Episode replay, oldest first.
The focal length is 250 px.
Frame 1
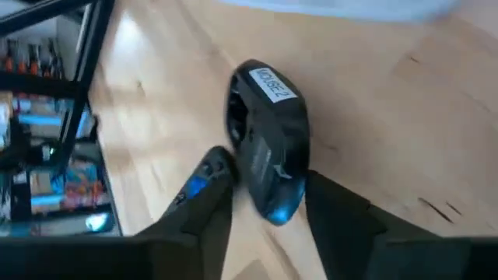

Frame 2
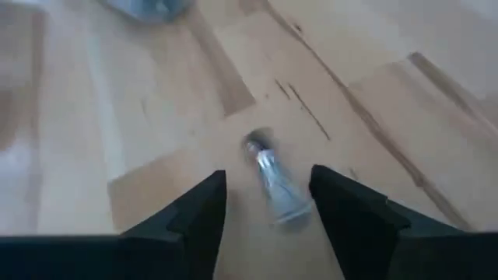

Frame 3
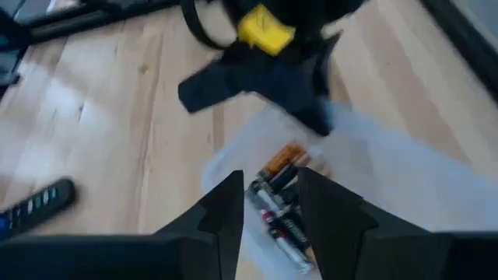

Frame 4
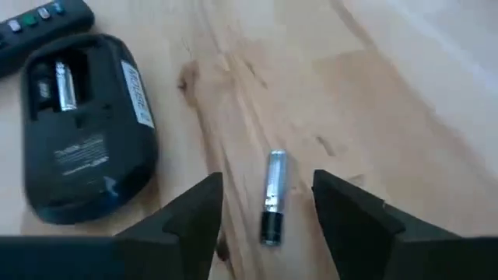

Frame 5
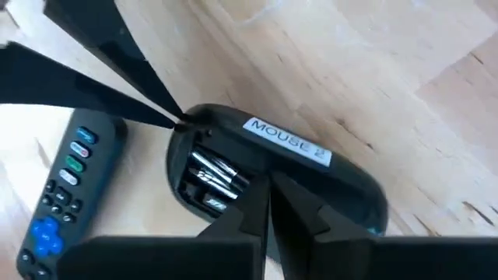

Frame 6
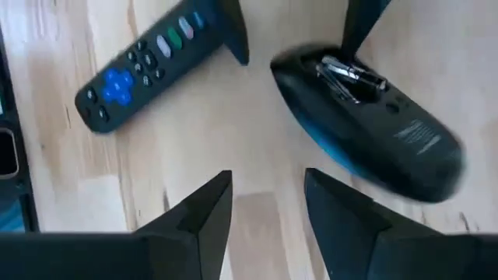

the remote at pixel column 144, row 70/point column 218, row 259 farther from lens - the remote at pixel column 144, row 70
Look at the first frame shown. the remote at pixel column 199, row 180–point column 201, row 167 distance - 1.1 cm
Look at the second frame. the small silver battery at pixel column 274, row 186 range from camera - 10.9 cm
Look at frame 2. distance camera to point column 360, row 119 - 11.8 cm
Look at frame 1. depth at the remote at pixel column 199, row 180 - 20.9 cm
